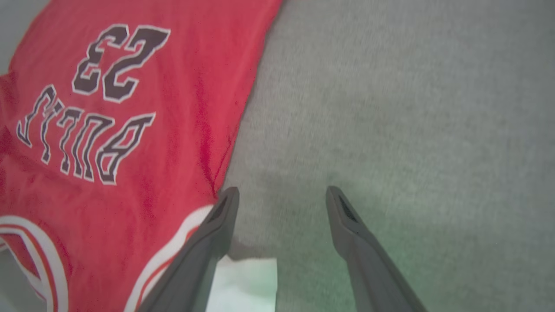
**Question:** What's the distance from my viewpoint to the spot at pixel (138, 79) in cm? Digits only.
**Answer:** 18.7

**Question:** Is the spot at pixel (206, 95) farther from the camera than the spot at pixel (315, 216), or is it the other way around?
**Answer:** spot at pixel (206, 95)

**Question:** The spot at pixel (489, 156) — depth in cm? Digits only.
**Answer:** 11.8

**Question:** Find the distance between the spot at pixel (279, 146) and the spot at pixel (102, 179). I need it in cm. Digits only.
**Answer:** 15.0

